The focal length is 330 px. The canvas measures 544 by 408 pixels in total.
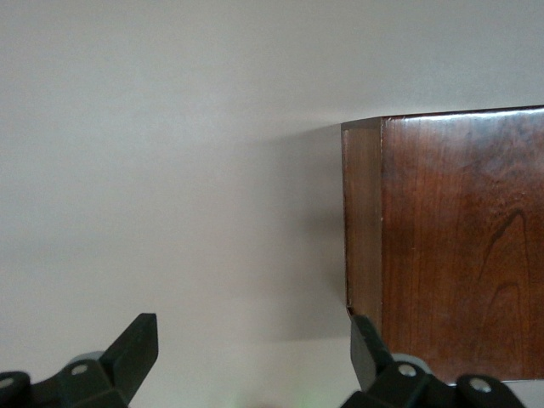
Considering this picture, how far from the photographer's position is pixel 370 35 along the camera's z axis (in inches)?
21.02

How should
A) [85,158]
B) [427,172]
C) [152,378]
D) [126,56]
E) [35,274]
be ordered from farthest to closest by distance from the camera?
[152,378] → [35,274] → [85,158] → [126,56] → [427,172]

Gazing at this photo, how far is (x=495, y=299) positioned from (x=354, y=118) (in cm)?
33.9

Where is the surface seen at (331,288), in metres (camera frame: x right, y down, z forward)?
(0.108, 0.154, 0.628)

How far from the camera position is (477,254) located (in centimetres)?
38.7

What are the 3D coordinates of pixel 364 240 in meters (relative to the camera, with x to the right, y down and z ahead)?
(0.127, 0.046, 0.468)

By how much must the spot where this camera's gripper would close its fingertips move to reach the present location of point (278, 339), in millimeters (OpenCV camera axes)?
(18, 199, 487)

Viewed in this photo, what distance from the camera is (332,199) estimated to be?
1.941 feet

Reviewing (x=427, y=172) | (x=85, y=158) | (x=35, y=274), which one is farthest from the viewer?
(x=35, y=274)

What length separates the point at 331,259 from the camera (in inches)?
24.25

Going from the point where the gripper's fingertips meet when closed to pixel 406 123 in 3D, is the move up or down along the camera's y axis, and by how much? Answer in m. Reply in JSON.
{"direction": "up", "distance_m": 0.153}

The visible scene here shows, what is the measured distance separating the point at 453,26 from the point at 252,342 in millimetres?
667

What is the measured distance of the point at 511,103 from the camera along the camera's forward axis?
21.91 inches

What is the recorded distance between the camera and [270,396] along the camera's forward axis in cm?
68.0

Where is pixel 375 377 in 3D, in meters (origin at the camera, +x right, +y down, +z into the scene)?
(0.036, 0.061, 0.116)

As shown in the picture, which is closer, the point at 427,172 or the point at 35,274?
the point at 427,172

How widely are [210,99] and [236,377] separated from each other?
0.545m

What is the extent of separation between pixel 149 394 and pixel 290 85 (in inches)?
26.41

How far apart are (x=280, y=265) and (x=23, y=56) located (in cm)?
56.1

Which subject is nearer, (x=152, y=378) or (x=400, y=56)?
(x=400, y=56)

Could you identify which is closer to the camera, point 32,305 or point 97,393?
point 97,393

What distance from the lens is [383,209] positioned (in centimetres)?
37.5

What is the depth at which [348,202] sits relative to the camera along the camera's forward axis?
0.553 meters

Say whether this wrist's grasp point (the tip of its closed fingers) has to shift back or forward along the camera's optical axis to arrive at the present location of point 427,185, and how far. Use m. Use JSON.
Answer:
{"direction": "forward", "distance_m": 0.205}

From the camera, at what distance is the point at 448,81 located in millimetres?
549

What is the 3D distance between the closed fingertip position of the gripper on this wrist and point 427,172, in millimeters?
290

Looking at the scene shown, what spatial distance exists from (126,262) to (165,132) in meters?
0.255
